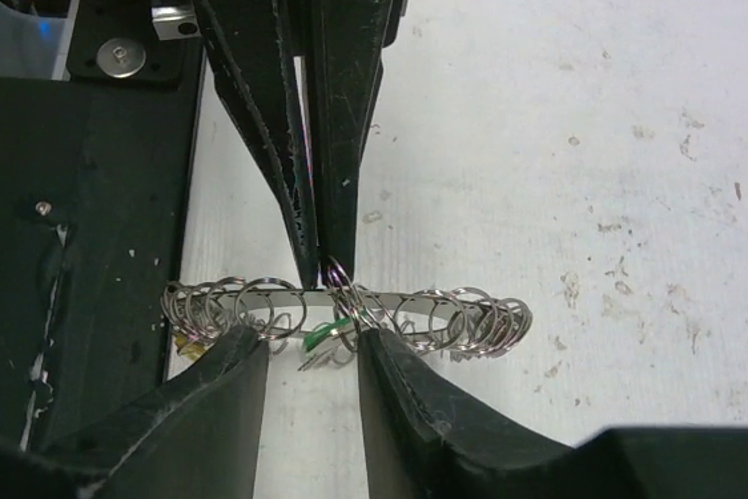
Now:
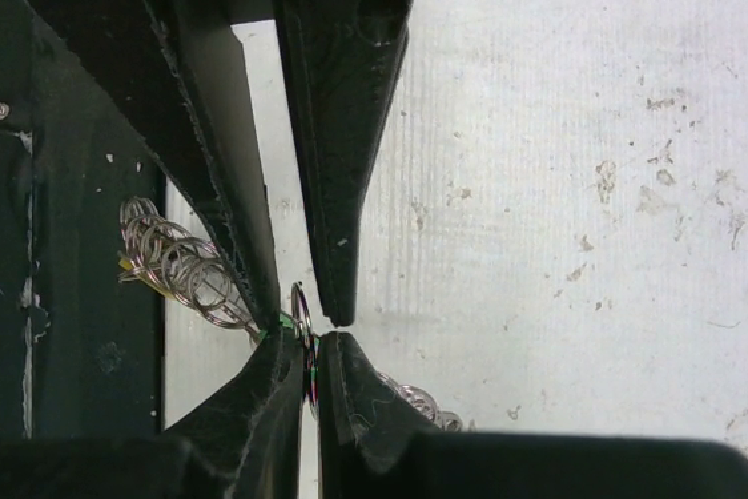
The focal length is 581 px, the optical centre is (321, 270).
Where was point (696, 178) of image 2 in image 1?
[650, 290]
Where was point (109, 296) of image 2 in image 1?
[114, 377]
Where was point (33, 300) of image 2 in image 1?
[41, 375]
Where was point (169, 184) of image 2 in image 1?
[182, 277]
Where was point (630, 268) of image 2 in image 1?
[602, 367]
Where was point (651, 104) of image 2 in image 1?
[602, 227]
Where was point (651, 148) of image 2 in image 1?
[607, 263]
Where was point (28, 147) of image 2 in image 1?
[62, 239]
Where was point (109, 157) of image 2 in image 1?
[131, 252]
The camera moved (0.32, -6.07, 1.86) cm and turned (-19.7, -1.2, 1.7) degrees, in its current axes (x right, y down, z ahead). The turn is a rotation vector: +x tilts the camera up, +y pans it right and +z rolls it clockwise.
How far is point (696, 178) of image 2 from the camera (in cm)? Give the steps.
Match in image 1: (650, 290)
Lens distortion: small
Corrected for the turn = (650, 290) rotated by (19.7, 1.2, -1.7) degrees = (682, 72)
Shift in y = 72 - 178 = -106 px
Pixels from centre = 72 - 270 = -198 px
Depth = (focal length * move down - pixels from centre * move ahead) / shift = (581 * (-6.07) - (-198) * 1.86) / (-106) = (-3526.67 - (-368.28)) / (-106) = -3158.39 / (-106) = 29.8 cm
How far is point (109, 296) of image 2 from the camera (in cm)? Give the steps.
Match in image 1: (114, 377)
Lens distortion: small
Corrected for the turn = (114, 377) rotated by (19.7, 1.2, -1.7) degrees = (129, 181)
Shift in y = 181 - 296 = -115 px
Pixels from centre = 181 - 270 = -89 px
Depth = (focal length * move down - pixels from centre * move ahead) / shift = (581 * (-6.07) - (-89) * 1.86) / (-115) = (-3526.67 - (-165.54)) / (-115) = -3361.13 / (-115) = 29.2 cm
